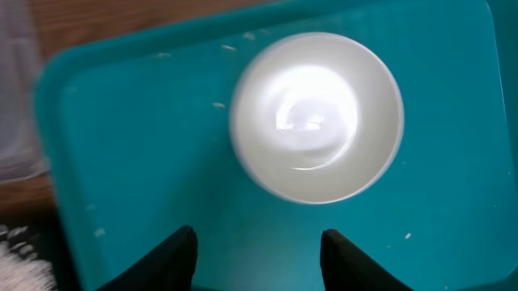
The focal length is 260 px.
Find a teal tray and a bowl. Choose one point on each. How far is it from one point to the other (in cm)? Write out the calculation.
Teal tray: pixel (133, 90), depth ≈ 21.8 cm
Bowl: pixel (317, 118), depth ≈ 21.8 cm
Offset across the image ≈ 15.5 cm
Depth offset = 21.8 − 21.8 = 0.0 cm
Straight-line distance = √(offset across the image² + depth offset²) = √(15.5² + 0.0²) = 15.5 cm
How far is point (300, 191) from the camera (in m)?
0.218
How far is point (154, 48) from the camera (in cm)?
21.4
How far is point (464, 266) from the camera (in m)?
0.234
